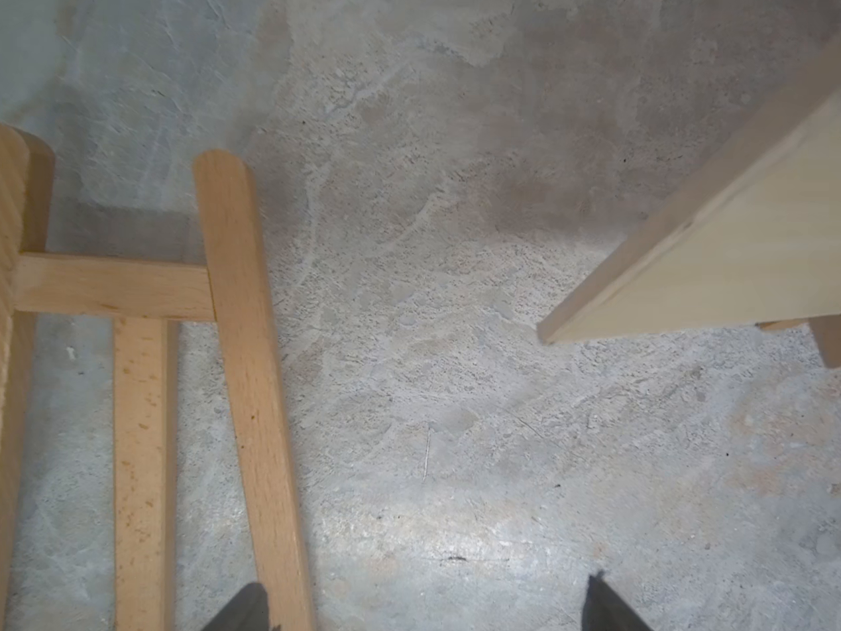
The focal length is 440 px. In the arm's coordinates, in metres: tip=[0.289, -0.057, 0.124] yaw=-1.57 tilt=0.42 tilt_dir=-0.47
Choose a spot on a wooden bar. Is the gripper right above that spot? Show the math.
Wooden bar: pixel (7, 175)
Spot straight below the gripper: (382, 434)
Gap right in the picture ≈ -0.119 m
Gap up in the picture ≈ 0.096 m
Picture right, in the arm's axes = (cos(yaw), sin(yaw)) = (cos(-1.57), sin(-1.57)) = (0.001, -1.000)
Picture up, in the arm's axes = (-sin(yaw), cos(yaw)) = (1.000, 0.001)
Move = gap right × picture right + gap up × picture up = -0.119 × (0.001, -1.000) + 0.096 × (1.000, 0.001) = (0.096, 0.119) m
Target = tip + move = (0.289, -0.057) + (0.096, 0.119) = (0.385, 0.062) m
Distance to move = √(0.096² + 0.119²) = 0.153 m
Lined up (within 0.02 m)? 0.153 ≥ 0.02, so no
